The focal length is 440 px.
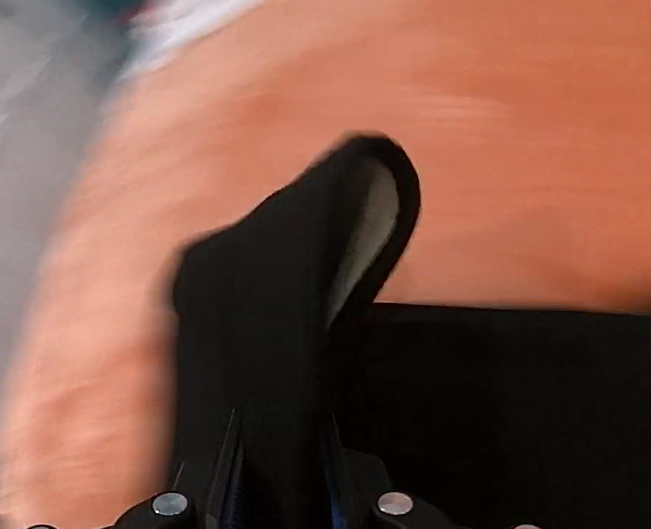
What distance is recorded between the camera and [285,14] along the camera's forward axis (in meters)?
0.658

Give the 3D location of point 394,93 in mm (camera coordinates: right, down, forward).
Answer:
(70, -170, 411)

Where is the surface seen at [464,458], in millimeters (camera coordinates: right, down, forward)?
(69, 91, 189)

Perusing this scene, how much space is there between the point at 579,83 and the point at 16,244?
1.548m

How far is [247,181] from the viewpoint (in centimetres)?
46.4

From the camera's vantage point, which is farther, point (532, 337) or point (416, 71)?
point (416, 71)

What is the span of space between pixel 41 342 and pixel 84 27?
6.109ft

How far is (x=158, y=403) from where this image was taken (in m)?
0.372

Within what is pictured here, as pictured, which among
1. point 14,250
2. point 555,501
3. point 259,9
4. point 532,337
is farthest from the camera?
point 14,250

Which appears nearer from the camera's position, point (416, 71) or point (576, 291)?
point (576, 291)

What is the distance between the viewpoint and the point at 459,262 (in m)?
0.288

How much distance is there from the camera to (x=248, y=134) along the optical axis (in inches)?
20.20

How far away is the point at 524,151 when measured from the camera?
30.2 centimetres

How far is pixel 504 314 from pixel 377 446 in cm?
9.7

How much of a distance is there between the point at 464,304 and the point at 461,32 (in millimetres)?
310

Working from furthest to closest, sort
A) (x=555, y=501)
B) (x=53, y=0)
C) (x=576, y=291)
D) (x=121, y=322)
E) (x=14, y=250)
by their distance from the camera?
(x=53, y=0), (x=14, y=250), (x=121, y=322), (x=576, y=291), (x=555, y=501)

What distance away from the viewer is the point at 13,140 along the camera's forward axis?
4.177 feet

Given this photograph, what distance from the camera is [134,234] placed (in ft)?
1.799

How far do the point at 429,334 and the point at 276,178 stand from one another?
26.1cm

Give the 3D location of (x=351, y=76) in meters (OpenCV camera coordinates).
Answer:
(0.032, -0.212, 0.463)

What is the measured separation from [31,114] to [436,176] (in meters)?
1.676

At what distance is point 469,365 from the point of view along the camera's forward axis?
0.212m

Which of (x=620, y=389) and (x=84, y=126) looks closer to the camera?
(x=620, y=389)
